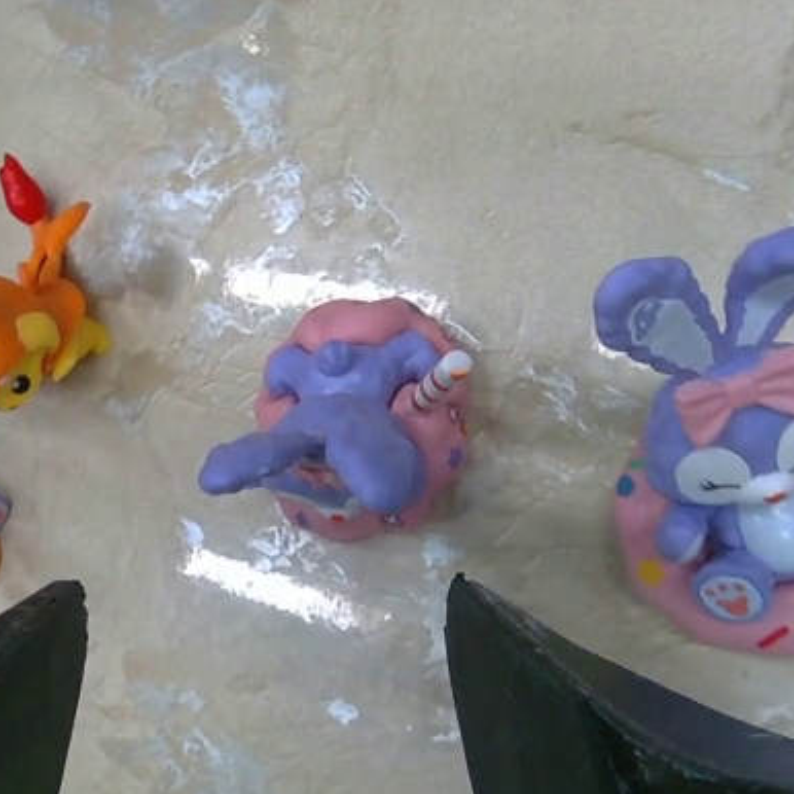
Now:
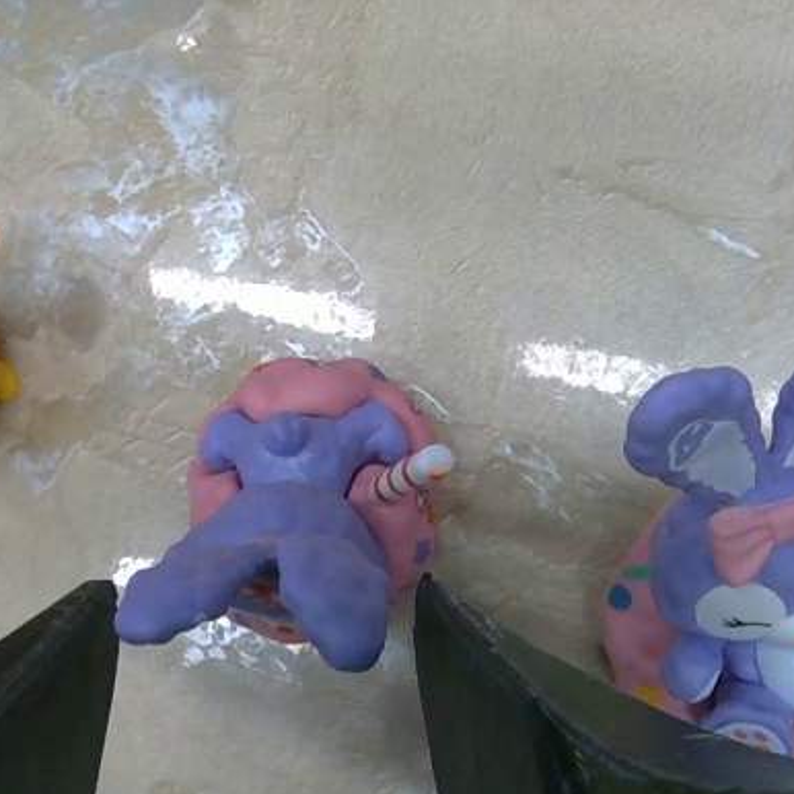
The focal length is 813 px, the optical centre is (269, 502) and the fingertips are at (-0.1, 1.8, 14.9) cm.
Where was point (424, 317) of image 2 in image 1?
[456, 261]
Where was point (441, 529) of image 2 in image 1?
[473, 443]
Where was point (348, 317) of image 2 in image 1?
[390, 265]
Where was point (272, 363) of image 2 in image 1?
[325, 304]
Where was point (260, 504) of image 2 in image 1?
[313, 409]
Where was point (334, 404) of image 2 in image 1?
[377, 333]
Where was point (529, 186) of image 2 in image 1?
[545, 141]
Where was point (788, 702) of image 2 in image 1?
[768, 563]
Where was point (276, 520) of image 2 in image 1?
[326, 418]
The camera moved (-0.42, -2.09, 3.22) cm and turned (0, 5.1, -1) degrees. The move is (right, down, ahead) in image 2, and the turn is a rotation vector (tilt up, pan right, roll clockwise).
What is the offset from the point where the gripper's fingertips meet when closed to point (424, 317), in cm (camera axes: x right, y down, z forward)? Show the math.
In image 1: (456, 261)
Lens distortion: small
Without the rotation = (456, 261) rotated by (0, -5.1, 1) degrees = (385, 268)
Parallax in y = 268 - 317 = -49 px
Pixels from centre = 268 - 502 = -234 px
Depth = (focal length * move down - pixels from centre * move ahead) / parallax = (813 * (-2.09) - (-234) * 3.22) / (-49) = (-1699.17 - (-753.48)) / (-49) = -945.69 / (-49) = 19.3 cm
Right of the camera = (x - centre x) * depth / focal length = (424 - 269) * 19.3 / 813 = 3.7 cm
Down from the camera = (y - centre y) * depth / focal length = (317 - 502) * 19.3 / 813 = -4.4 cm
From the fingertips = (right, down, depth) - fingertips = (3.7, -4.4, 19.3) - (-0.1, 1.8, 14.9) = (3.8, -6.2, 4.4) cm
If I closed now, would that point be between the fingertips? no
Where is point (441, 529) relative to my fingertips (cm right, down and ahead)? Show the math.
In image 1: (473, 443)
Lens distortion: small
Without the rotation = (473, 443) rotated by (0, -5.1, 1) degrees = (399, 447)
Parallax in y = 447 - 529 = -82 px
Pixels from centre = 447 - 502 = -55 px
Depth = (focal length * move down - pixels from centre * move ahead) / parallax = (813 * (-2.09) - (-55) * 3.22) / (-82) = (-1699.17 - (-177.1)) / (-82) = -1522.07 / (-82) = 18.6 cm
Right of the camera = (x - centre x) * depth / focal length = (441 - 269) * 18.6 / 813 = 3.9 cm
Down from the camera = (y - centre y) * depth / focal length = (529 - 502) * 18.6 / 813 = 0.6 cm
From the fingertips = (right, down, depth) - fingertips = (3.9, 0.6, 18.6) - (-0.1, 1.8, 14.9) = (4.0, -1.2, 3.7) cm
If I closed now, would that point be between the fingertips? no
